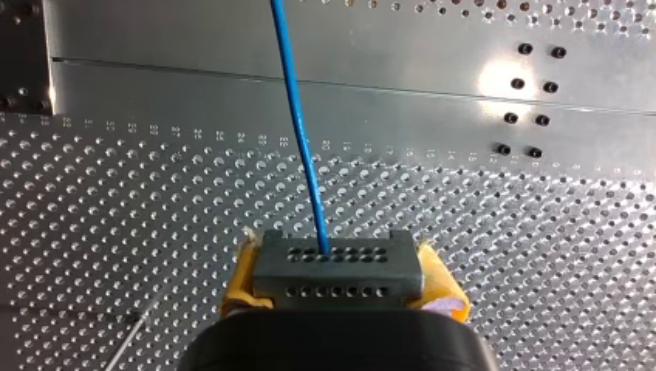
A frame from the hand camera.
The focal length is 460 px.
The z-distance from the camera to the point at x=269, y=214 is 0.460 m.
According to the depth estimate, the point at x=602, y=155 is 0.442 m from the camera.
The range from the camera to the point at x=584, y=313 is 0.496 m.
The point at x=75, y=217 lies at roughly 0.458 m from the camera.
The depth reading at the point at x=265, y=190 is 0.451 m.
